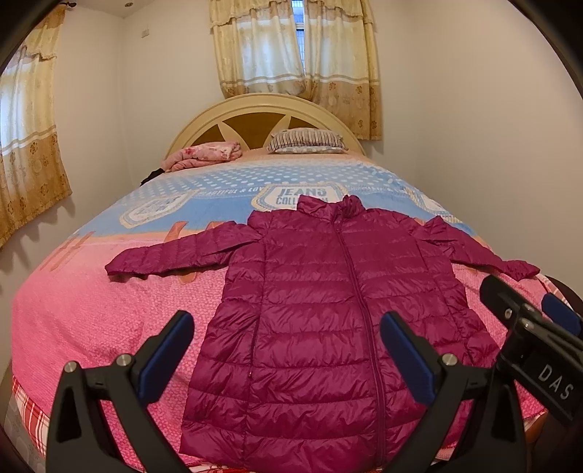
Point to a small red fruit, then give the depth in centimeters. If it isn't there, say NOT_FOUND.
NOT_FOUND
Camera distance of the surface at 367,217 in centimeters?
51.6 cm, roughly.
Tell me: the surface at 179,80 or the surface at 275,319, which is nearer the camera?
Pretty sure it's the surface at 275,319.
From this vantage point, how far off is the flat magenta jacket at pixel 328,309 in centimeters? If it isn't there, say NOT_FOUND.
It's 27.6 cm away.
